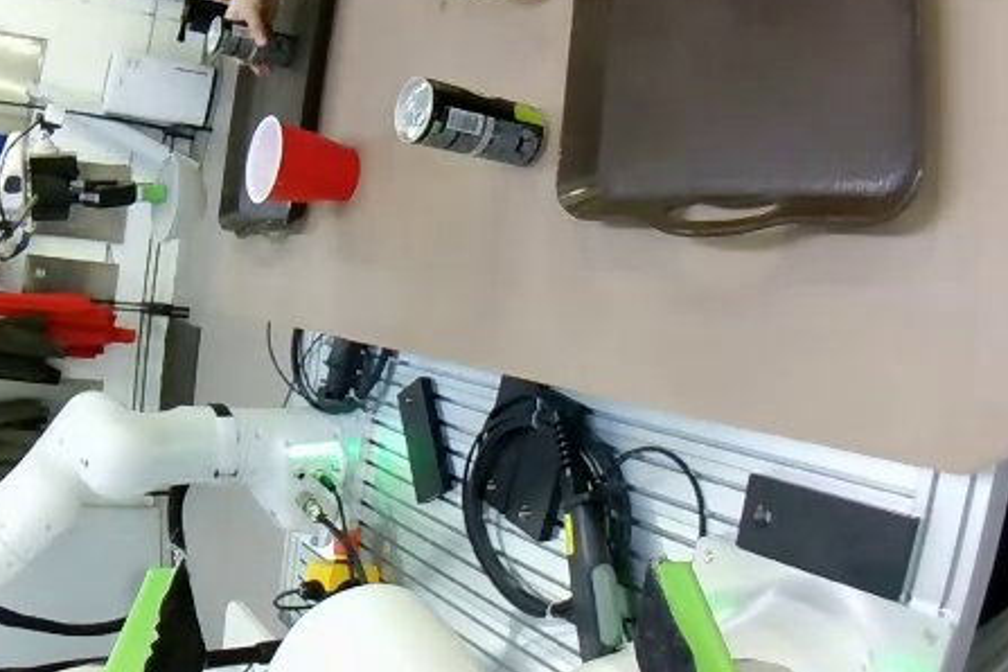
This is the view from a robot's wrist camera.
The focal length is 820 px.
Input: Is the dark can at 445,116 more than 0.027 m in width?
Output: Yes
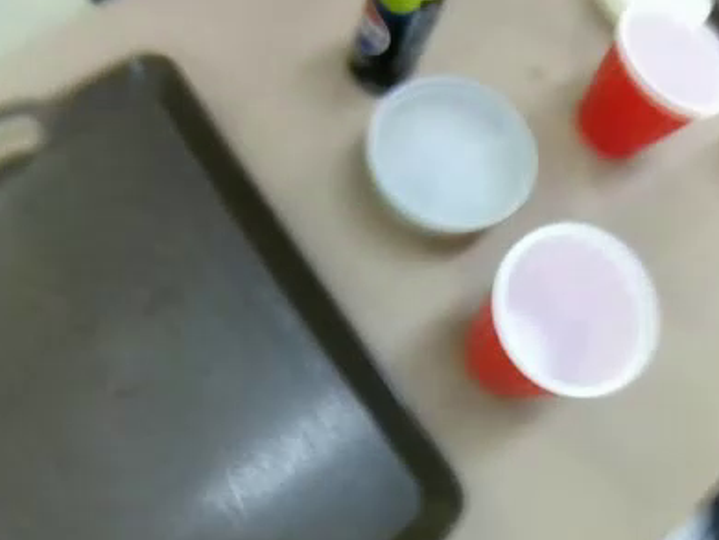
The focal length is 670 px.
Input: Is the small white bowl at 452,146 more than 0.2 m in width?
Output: No
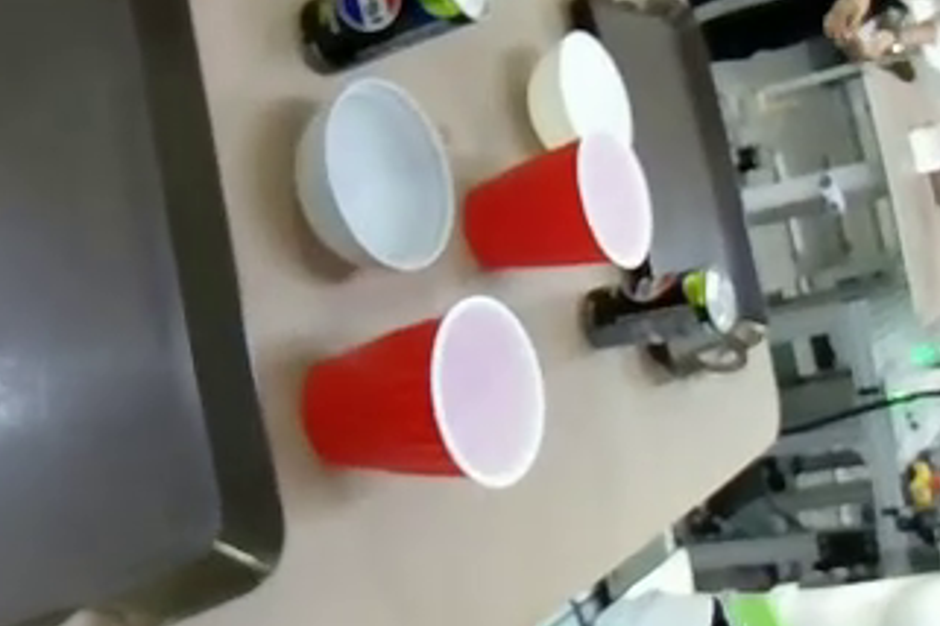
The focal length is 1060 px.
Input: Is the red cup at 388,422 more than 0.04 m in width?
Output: Yes
